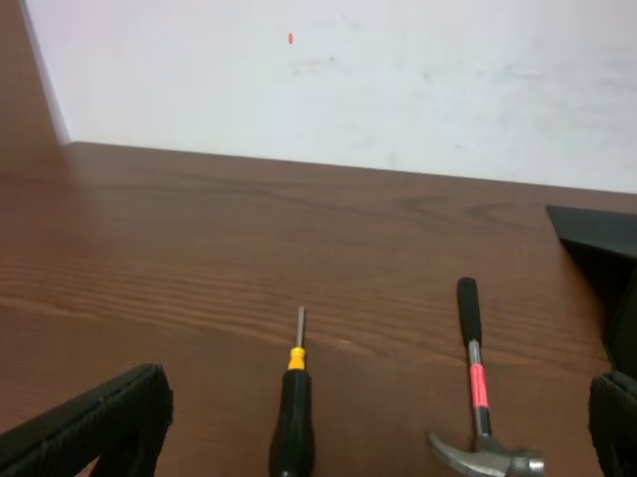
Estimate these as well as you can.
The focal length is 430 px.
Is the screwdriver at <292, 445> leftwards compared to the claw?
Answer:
yes
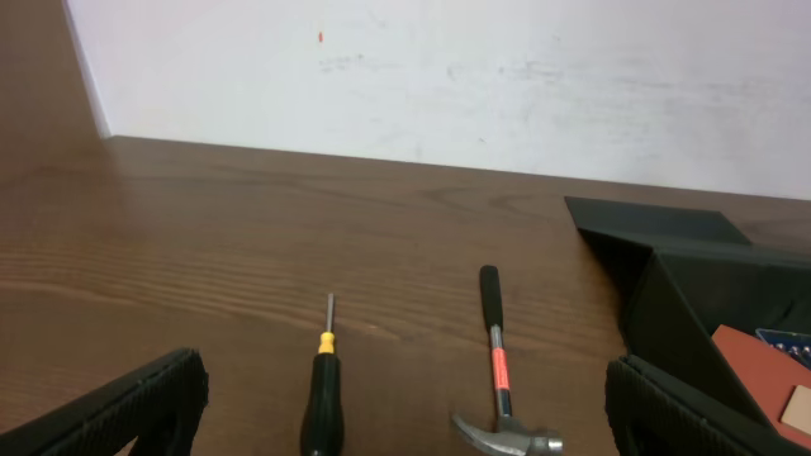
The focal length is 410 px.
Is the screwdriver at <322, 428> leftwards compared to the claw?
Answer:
yes
